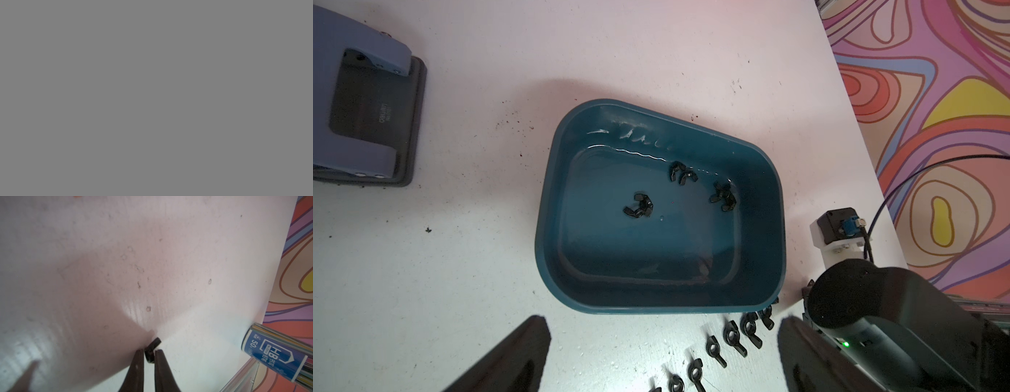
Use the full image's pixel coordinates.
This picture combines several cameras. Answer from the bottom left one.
Operator: Left or right of the claw is the pencil tube at (x=277, y=353)?
Robot: Right
Operator: how far is the pencil tube at (x=277, y=353) in front of gripper along the direction its pointing
Round it. Say it as you would aloud.
Robot: Six centimetres
